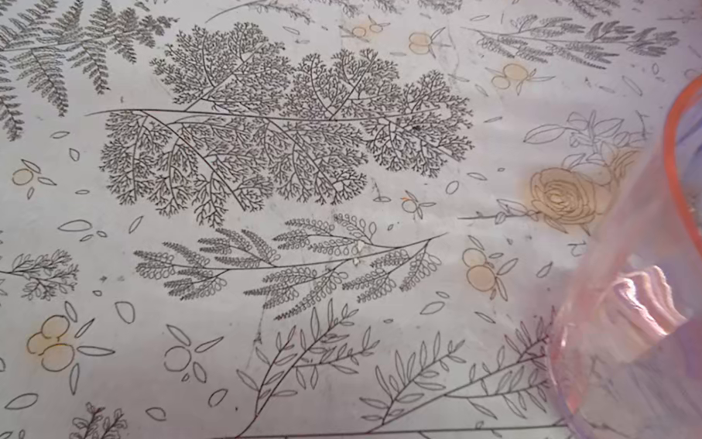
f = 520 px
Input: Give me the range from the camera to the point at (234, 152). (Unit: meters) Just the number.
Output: 0.209
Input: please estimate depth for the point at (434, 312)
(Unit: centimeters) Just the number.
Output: 18.1
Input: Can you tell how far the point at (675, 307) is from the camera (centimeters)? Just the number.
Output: 10.0
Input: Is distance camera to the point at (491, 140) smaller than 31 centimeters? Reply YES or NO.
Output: YES
